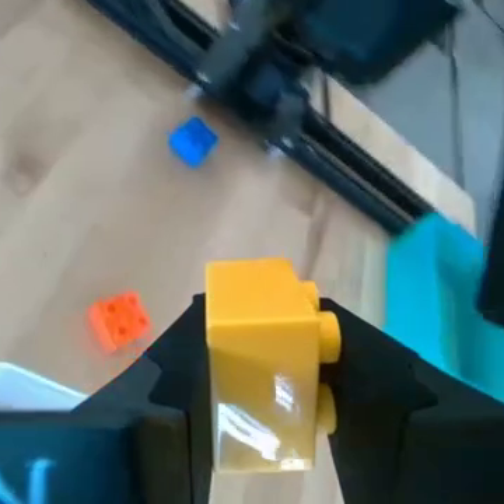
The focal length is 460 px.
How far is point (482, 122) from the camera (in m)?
3.093
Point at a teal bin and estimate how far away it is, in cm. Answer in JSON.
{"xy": [436, 322], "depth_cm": 41.7}
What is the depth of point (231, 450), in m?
0.087
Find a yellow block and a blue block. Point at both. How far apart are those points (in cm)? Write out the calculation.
Yellow block: at (272, 331), depth ≈ 8.2 cm
Blue block: at (193, 139), depth ≈ 41.3 cm
Offset in the image plane ≈ 11.9 cm
Depth offset = 41.3 − 8.2 = 33.1 cm
Total distance = √(offset in the image plane² + depth offset²) = √(11.9² + 33.1²) = 35.2 cm
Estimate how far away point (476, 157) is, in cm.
280.4
